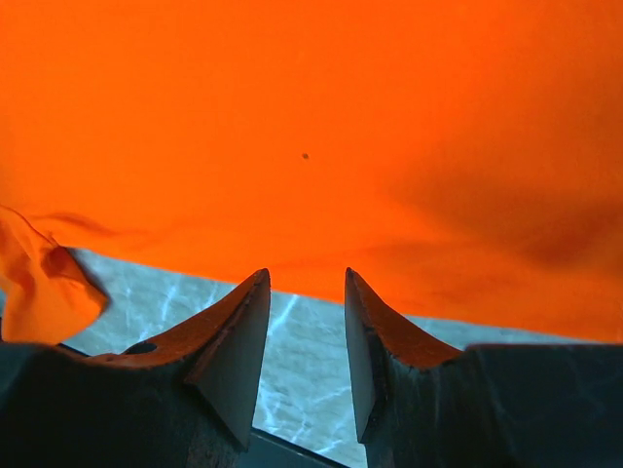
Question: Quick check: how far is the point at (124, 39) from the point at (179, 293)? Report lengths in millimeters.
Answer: approx. 171 mm

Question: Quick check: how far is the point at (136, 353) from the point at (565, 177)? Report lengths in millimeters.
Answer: approx. 171 mm

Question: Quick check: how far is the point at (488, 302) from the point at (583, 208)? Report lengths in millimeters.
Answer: approx. 63 mm

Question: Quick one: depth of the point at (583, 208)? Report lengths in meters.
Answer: approx. 0.163 m

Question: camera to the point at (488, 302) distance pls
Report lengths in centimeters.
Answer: approx. 19.5 cm

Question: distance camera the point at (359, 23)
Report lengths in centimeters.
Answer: approx. 16.8 cm

